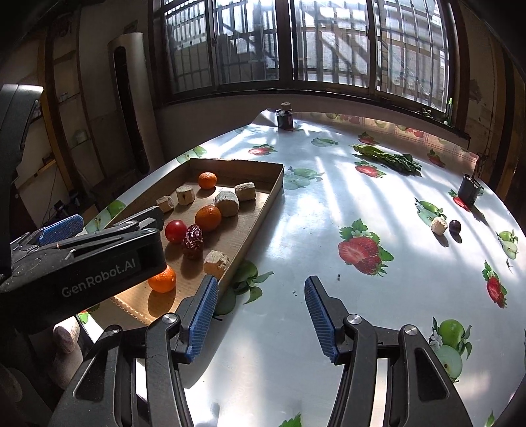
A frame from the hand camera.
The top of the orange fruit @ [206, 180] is 2.8 cm above the table.
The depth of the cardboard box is 25.8 cm.
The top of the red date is 2.9 cm above the table.
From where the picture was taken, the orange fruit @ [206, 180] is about 33.5 cm away.
